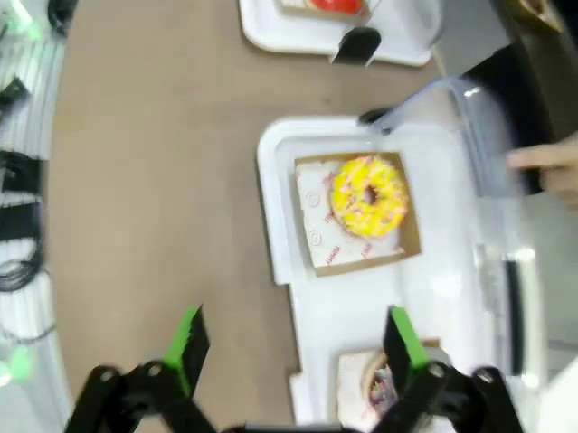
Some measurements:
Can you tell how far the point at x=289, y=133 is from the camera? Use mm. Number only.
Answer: 361
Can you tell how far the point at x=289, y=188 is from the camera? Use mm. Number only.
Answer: 364
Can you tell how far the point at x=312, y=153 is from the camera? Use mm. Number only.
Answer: 379
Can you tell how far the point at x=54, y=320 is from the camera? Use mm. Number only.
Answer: 282
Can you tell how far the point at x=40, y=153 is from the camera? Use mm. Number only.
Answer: 430
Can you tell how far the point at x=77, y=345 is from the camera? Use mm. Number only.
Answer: 285
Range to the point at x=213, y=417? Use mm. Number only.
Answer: 310
